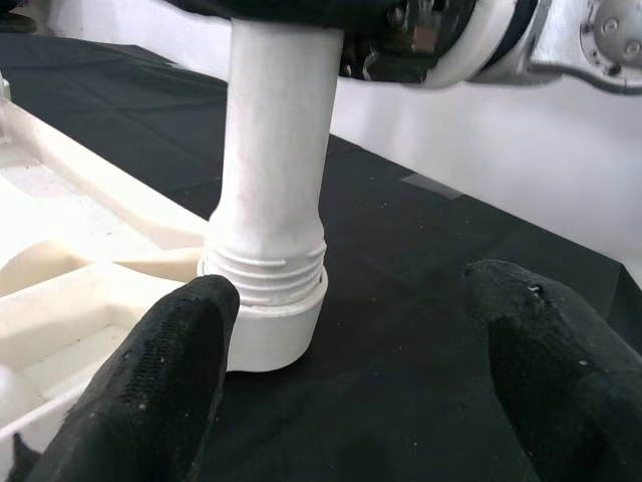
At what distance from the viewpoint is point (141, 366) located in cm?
6.3

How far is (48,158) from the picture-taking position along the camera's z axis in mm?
289

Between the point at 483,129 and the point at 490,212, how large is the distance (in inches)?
3.22

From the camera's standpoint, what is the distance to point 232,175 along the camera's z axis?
152 millimetres

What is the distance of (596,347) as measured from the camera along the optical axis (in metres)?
0.063

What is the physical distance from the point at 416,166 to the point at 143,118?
0.997ft

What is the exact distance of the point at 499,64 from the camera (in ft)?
0.528

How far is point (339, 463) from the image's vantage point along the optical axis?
0.157 metres

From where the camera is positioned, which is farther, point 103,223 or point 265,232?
point 103,223

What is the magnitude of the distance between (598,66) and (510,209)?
25.8cm

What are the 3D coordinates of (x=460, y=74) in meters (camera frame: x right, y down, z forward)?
(0.048, -0.059, 0.145)

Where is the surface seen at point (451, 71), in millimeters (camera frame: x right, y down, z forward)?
(45, -60, 144)

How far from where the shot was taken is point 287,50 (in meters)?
0.127

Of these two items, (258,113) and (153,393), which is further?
(258,113)

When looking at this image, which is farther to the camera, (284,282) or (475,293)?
(284,282)

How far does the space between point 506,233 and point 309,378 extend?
25.4 centimetres

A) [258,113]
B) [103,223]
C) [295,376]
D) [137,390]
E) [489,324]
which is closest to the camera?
[137,390]

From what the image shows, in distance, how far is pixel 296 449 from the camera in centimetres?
15.8

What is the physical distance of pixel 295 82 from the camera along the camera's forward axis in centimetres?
13.3

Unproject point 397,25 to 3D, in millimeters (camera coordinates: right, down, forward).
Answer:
(22, -64, 121)

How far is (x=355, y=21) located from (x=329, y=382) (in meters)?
0.146

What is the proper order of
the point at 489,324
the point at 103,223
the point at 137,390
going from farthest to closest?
the point at 103,223 → the point at 489,324 → the point at 137,390
